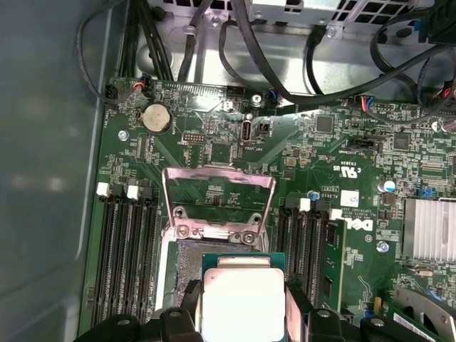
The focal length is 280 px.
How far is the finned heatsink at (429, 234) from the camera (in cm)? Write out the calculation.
True span ≈ 4.0 cm
Edges: (428, 259), (432, 201)
Span in the image = √((432 − 428)² + (259 − 201)²) = 58 px
Depth = focal length × true span / span in the image = 280 × 4.0 / 58 = 19.3 cm
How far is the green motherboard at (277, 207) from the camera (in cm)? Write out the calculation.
True span ≈ 22.5 cm
Edges: (94, 207), (405, 207)
Span in the image = 405 − 94 = 311 px
Depth = focal length × true span / span in the image = 280 × 22.5 / 311 = 20.3 cm
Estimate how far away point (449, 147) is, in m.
0.208
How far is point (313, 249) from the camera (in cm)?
19.8
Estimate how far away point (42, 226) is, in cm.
15.2
